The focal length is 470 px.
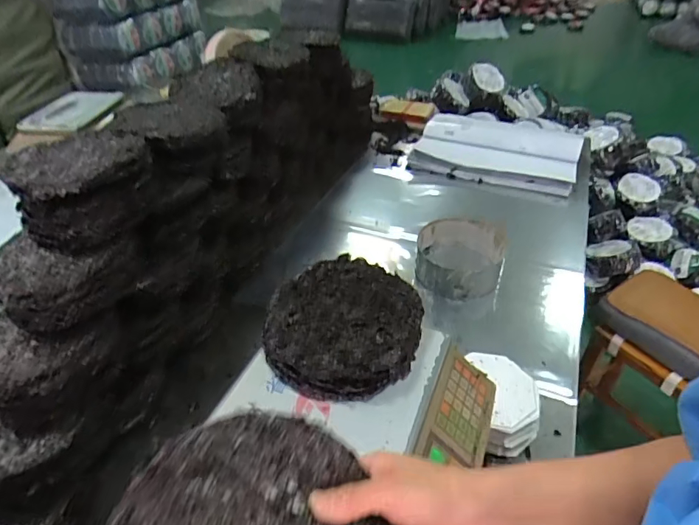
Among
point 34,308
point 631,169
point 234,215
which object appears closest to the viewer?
point 34,308

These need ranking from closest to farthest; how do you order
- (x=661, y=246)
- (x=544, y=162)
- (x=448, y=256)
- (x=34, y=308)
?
(x=34, y=308), (x=448, y=256), (x=544, y=162), (x=661, y=246)

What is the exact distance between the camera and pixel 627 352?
1.221 meters

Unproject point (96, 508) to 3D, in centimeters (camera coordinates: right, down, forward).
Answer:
(-41.0, 39.8, 75.9)

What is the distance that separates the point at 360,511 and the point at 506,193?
1.255 meters

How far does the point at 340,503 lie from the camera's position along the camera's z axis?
33.4cm

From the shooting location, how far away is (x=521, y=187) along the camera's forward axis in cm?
142.6

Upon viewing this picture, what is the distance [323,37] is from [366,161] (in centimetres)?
38.9

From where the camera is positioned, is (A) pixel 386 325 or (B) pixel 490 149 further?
(B) pixel 490 149

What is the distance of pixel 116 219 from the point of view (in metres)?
0.719

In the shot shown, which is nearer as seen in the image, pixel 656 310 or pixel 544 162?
pixel 656 310

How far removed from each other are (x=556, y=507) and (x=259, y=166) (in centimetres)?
96.2

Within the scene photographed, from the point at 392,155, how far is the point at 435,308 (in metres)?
0.677

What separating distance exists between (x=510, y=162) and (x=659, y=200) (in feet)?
3.350

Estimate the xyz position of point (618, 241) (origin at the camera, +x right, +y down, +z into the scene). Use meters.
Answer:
(1.077, -0.084, 1.878)

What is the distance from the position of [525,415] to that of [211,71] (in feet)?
3.078

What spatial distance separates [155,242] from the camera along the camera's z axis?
0.823 meters

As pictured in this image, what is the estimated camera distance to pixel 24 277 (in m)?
0.661

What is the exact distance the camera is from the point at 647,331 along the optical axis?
1.192m

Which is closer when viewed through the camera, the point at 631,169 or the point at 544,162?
the point at 544,162

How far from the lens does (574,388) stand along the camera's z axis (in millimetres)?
836

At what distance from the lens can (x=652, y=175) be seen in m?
2.146

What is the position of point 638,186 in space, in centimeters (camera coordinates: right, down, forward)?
(127.4, -33.6, 206.3)
